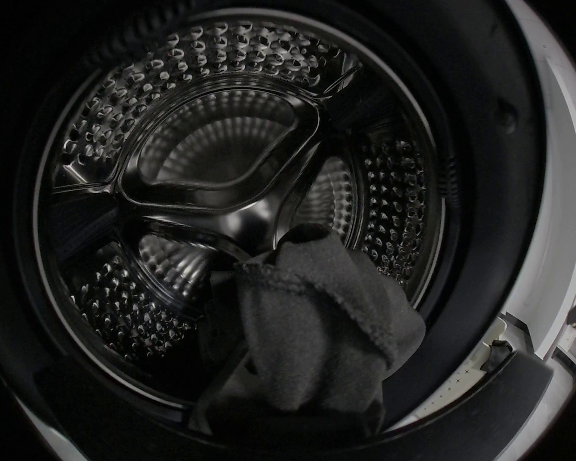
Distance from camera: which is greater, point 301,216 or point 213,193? Point 301,216
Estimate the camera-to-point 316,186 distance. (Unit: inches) 12.5 inches
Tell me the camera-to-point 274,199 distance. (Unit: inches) 10.3 inches
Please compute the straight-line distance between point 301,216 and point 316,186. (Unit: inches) 2.8 inches
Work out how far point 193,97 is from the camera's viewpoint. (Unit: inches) 8.1 inches
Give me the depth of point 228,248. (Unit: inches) 10.5 inches
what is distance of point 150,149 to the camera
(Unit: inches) 8.3 inches
